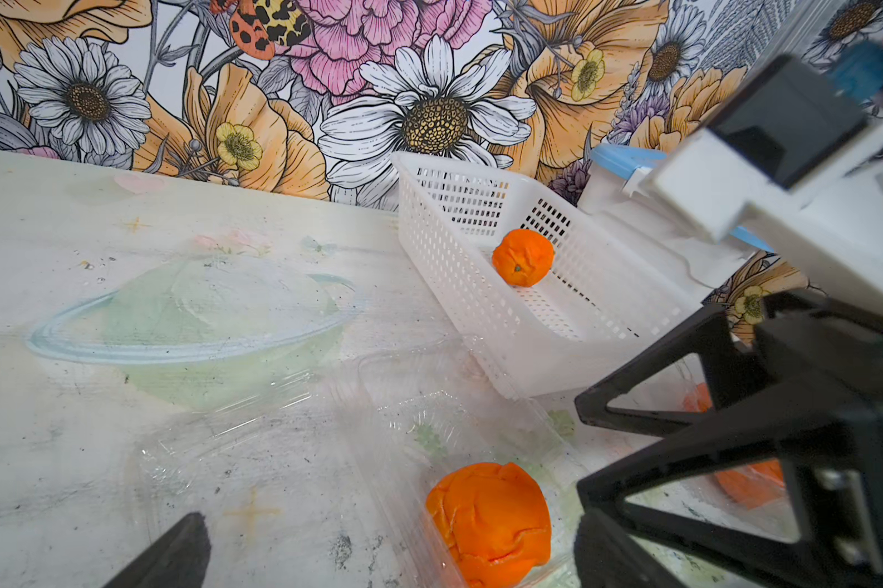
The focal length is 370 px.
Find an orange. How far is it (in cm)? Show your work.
Position in the image: (488, 508)
Opposite edges: (448, 548), (544, 498)
Size in the image = sqrt((544 - 448)^2 + (548 - 498)^2) = 108 px
Real size: about 5.8 cm
Depth = focal length * real size / size in the image = 370 * 5.8 / 108 = 19.9 cm
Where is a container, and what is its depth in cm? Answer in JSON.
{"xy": [611, 304], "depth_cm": 49.0}
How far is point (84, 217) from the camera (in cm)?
36.4
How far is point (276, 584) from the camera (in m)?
0.198
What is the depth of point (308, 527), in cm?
22.3
